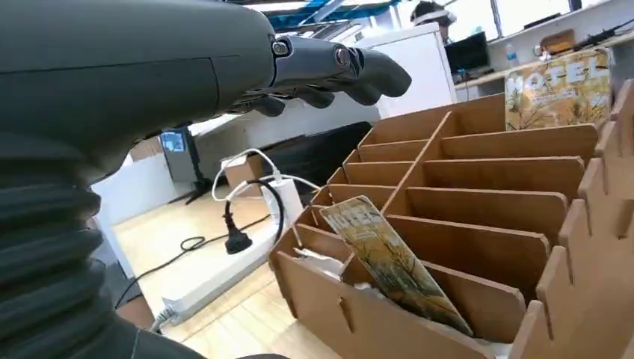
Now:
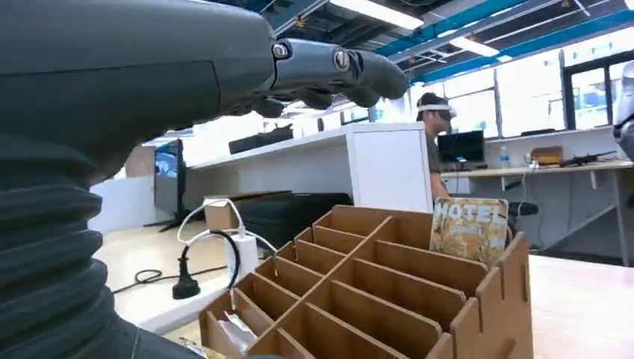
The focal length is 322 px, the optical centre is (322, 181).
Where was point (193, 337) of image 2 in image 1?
[261, 284]
